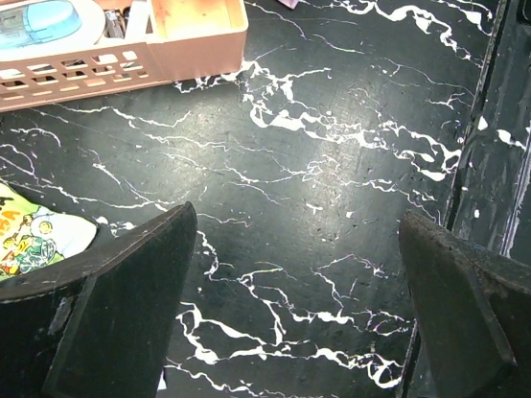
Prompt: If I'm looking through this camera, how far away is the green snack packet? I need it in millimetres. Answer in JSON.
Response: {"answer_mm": 292}

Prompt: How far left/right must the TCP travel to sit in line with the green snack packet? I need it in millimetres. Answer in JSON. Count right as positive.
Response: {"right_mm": -203}

